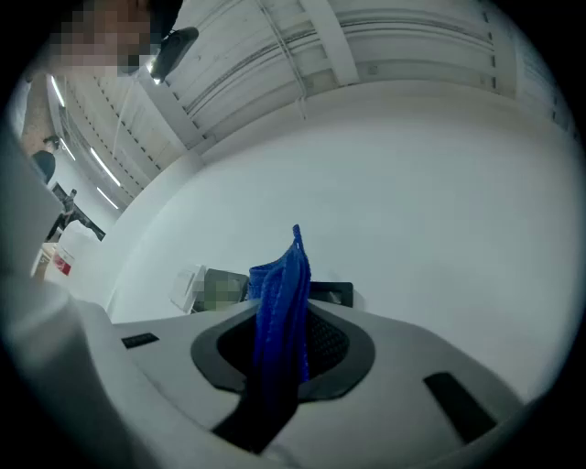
is the camera less than 70 centimeters away from the spot at pixel [203, 145]
no

is the camera less than 4 centimeters away from the cloth at pixel [282, 302]
no

is the camera less than 7.7 centimeters away from the panel at pixel [225, 288]
no

is the camera less than 6 centimeters away from the spot at pixel [392, 228]
no

